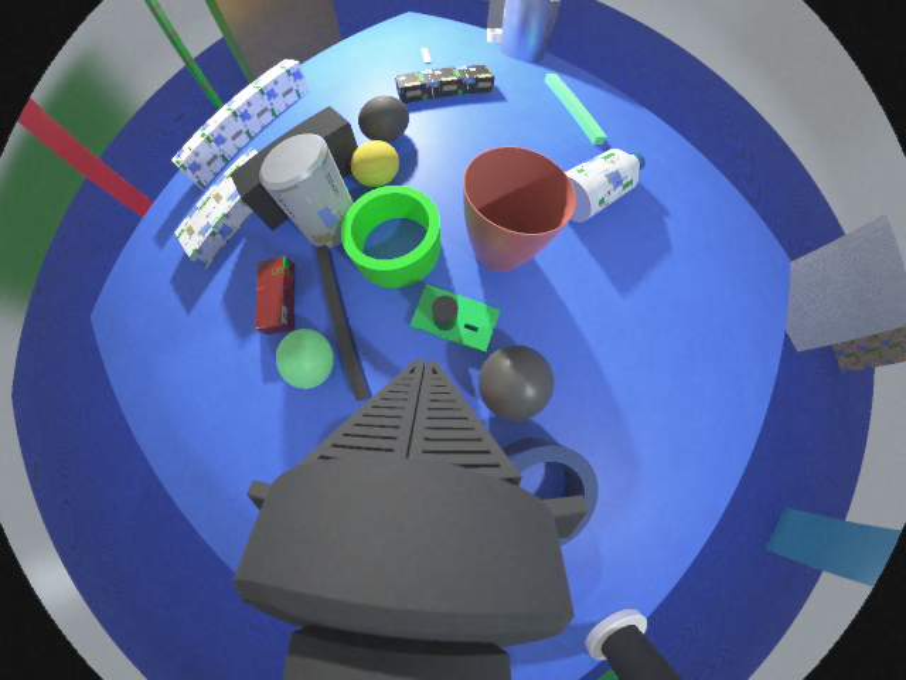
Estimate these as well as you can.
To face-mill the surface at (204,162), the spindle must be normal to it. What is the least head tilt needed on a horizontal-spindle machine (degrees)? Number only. 0
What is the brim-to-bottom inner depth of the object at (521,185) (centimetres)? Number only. 10.8
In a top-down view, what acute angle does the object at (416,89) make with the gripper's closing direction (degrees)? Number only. 16
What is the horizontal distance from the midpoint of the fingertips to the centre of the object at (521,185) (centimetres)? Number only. 15.7
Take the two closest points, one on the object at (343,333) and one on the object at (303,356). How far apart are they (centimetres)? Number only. 0.8
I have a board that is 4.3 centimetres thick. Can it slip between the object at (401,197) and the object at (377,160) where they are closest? no
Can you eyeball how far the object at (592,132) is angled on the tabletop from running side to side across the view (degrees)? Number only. 74
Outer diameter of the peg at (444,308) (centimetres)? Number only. 2.2
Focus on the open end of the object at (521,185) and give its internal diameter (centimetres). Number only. 8.7
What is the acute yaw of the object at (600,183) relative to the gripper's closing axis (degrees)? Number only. 38
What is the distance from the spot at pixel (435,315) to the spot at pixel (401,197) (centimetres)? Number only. 13.3
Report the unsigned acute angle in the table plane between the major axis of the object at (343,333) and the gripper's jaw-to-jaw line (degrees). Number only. 69
